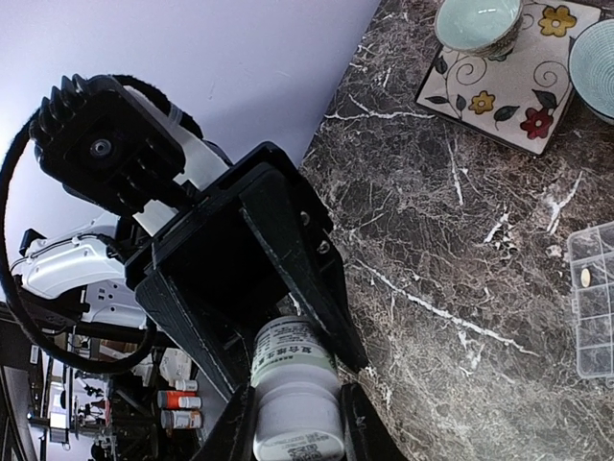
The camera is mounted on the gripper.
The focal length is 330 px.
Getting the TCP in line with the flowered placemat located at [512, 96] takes 9.4 inches to the right and 3.8 inches up.
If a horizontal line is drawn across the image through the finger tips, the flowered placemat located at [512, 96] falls above it.
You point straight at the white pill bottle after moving 0.0 inches to the left and 0.4 inches up.
